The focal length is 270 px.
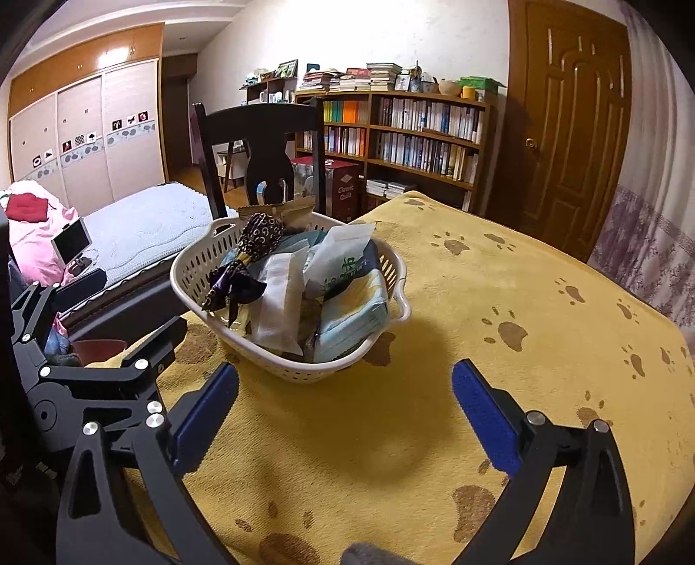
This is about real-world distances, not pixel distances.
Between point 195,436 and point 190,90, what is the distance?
20.596 ft

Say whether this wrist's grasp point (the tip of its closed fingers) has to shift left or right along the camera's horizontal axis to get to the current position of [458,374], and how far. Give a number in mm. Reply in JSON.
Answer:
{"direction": "right", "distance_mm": 49}

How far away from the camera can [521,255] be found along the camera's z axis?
0.39 meters

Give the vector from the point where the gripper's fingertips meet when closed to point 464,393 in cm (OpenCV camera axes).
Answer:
(5.0, 0.9, -3.0)

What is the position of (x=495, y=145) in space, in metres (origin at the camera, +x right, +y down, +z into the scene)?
(0.949, -0.886, 1.320)

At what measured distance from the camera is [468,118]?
1223 mm

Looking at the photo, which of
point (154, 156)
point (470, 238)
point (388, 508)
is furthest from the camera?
point (154, 156)

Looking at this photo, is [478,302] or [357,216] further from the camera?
[357,216]

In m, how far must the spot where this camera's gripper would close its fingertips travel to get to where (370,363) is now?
0.10

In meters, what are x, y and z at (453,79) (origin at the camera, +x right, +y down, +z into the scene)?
(0.705, -1.342, 1.243)

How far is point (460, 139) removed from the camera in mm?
1297

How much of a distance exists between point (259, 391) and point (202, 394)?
115 millimetres

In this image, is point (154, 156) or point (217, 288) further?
point (154, 156)

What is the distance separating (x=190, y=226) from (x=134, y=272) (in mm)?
429

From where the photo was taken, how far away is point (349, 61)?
162.0 cm

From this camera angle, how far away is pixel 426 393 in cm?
20.0

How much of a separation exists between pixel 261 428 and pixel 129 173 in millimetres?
3978

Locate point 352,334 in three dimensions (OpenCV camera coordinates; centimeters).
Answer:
(0.4, 2.9, 16.2)

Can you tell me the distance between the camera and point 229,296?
15.3 cm

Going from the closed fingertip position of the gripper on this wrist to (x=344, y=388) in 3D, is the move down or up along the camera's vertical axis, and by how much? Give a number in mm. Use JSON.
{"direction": "down", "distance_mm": 44}

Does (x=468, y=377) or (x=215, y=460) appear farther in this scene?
(x=215, y=460)

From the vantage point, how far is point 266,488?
133 mm

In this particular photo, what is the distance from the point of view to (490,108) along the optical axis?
1.07 m

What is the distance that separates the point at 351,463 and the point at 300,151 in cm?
247.3

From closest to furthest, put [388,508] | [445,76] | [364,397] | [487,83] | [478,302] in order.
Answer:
[388,508] < [364,397] < [478,302] < [487,83] < [445,76]

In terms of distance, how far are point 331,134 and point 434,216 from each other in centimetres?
187.3

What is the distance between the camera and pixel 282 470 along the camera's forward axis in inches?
5.69
